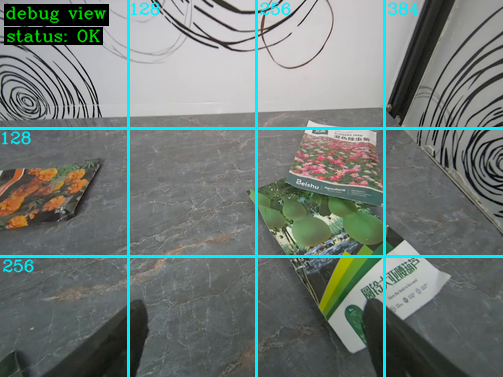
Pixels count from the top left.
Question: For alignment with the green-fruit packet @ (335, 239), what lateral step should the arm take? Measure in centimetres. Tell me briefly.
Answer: Around 7.7 cm to the right.

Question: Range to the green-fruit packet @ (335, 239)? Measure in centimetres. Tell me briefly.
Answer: I'd estimate 22.4 cm.

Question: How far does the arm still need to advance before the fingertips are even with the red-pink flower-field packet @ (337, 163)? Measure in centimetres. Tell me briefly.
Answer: Approx. 22.2 cm.

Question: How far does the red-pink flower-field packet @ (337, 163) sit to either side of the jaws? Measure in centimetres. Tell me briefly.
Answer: Probably 10.8 cm to the right.

